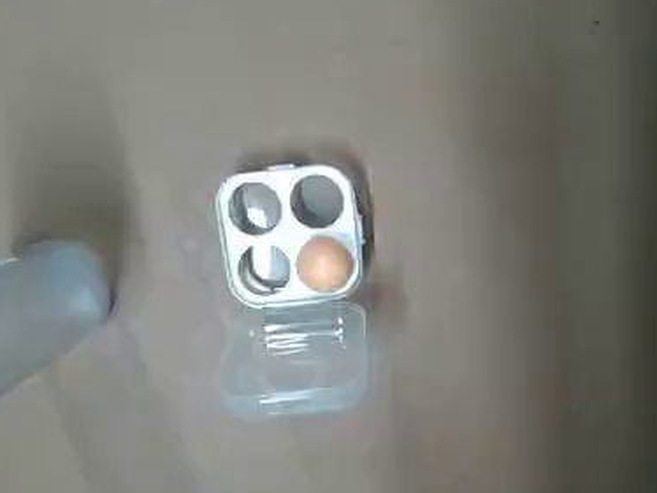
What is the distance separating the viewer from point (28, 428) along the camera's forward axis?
0.590 meters

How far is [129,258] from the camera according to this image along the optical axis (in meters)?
0.562

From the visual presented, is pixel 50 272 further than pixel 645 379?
No

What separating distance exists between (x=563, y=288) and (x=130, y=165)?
0.355 m

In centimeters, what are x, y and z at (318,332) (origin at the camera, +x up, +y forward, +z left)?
(-6.6, 51.7, 0.7)

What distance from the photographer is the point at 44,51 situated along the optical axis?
0.544 m

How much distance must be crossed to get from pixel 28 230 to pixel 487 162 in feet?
1.209

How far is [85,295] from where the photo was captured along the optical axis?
53.2 cm

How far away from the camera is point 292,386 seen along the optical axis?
1.447ft

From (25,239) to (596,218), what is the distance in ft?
1.494

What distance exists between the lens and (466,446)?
56.1 cm

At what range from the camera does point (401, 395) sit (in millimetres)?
559

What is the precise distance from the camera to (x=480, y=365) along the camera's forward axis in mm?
550

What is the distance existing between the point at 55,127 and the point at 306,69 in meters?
0.200

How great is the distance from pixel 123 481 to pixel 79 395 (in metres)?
0.086

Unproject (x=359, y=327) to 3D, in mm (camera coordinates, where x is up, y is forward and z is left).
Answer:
(-61, 506, -23)

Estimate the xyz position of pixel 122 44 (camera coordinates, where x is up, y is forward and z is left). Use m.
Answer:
(0.150, 0.538, 0.154)

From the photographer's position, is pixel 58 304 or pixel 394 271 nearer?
pixel 58 304

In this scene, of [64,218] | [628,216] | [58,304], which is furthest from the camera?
[64,218]

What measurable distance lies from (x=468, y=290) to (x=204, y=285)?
8.38 inches

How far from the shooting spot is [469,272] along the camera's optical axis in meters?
0.541

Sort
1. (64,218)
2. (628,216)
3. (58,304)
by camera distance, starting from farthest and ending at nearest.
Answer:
(64,218) > (628,216) > (58,304)
